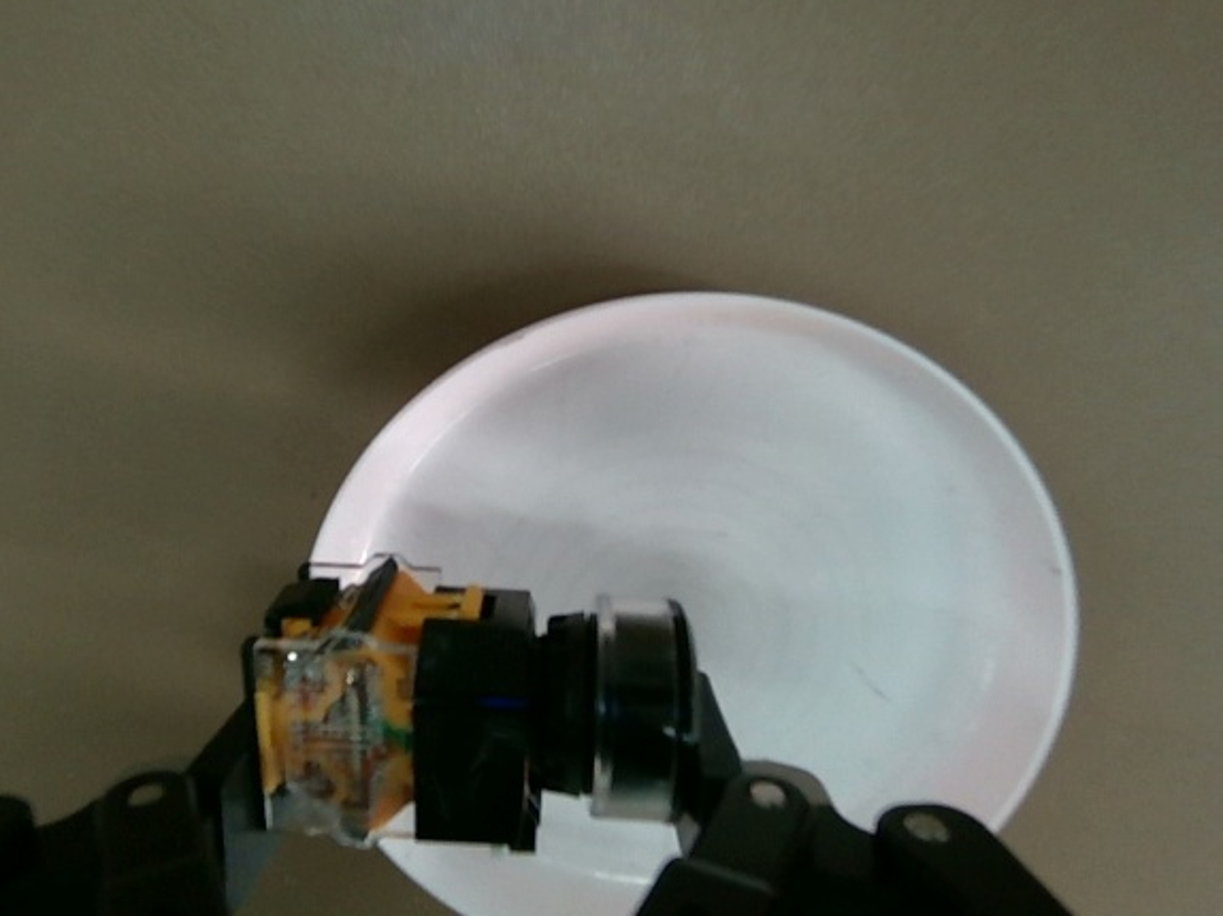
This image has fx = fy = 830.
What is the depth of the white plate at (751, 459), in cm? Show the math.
Actual size: about 16.0 cm
Edges: (450, 372), (1069, 676)
Size in pixels = sqrt((1069 - 450)^2 + (676 - 372)^2) = 690 px
Distance from the camera = focal length * actual size / size in pixels = 830 * 16.0 / 690 = 19.2 cm
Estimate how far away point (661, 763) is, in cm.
12.0
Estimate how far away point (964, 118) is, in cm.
18.1
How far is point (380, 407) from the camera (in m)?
0.201
